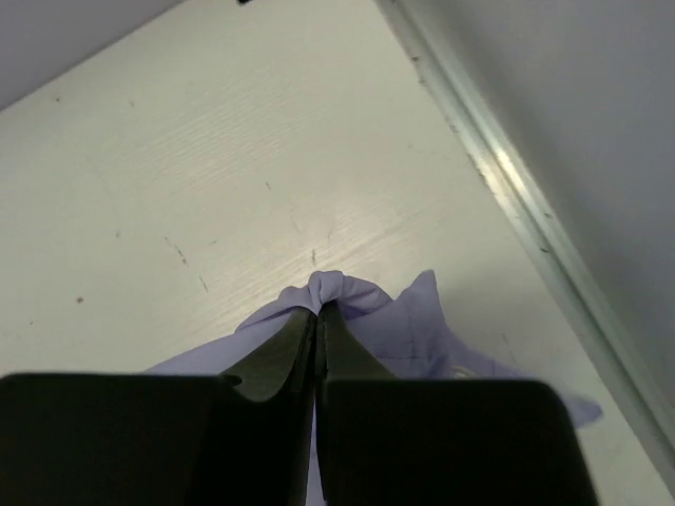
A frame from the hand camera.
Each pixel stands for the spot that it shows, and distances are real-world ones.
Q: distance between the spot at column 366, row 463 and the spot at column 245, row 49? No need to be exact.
43 cm.
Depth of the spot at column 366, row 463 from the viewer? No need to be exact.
3 cm.
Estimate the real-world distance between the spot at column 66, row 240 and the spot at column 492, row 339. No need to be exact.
41 cm.
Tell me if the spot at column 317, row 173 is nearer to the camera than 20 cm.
No.
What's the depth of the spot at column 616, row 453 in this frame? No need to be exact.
34 cm.
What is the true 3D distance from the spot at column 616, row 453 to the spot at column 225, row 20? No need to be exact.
52 cm.
